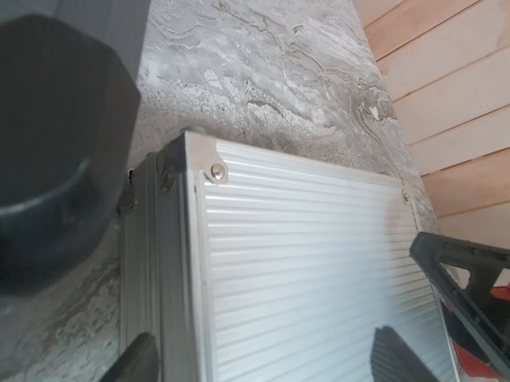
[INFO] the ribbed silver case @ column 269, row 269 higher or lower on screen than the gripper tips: higher
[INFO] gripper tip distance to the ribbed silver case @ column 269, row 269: 4.3 centimetres
